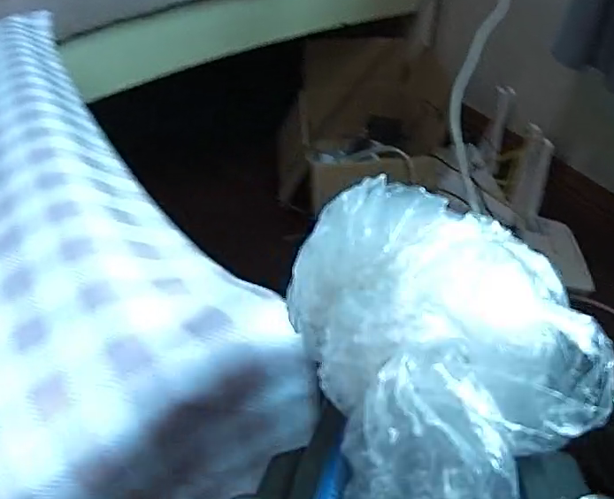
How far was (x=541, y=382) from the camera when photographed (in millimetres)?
88

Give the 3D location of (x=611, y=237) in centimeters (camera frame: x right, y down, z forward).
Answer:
(50.2, -2.4, 79.9)

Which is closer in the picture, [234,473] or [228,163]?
[234,473]

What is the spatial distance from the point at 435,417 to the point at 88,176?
0.223 metres

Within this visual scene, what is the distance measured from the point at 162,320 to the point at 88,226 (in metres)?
0.064

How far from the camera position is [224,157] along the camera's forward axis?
3.382ft

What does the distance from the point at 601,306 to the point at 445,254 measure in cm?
73.3

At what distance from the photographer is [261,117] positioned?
3.674 feet

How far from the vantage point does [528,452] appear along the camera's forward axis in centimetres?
8.6

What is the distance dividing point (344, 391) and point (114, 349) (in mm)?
97

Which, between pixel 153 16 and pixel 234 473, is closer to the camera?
pixel 234 473

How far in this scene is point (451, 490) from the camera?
83 mm

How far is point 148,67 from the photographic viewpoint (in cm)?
72.2

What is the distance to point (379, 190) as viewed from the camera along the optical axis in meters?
0.122

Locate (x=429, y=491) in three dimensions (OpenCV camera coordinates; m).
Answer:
(0.020, 0.042, 0.085)

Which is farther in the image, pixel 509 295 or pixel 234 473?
pixel 234 473

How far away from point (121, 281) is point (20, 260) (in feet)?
0.166

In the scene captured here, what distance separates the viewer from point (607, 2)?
53.0 centimetres

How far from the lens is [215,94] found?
1175 mm

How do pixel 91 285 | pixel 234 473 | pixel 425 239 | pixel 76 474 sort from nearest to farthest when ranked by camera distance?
1. pixel 425 239
2. pixel 76 474
3. pixel 91 285
4. pixel 234 473

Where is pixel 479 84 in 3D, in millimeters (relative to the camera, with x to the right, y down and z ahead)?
(319, -321, 968)

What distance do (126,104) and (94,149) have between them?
98.0 cm

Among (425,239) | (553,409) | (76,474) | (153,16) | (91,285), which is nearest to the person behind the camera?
(553,409)
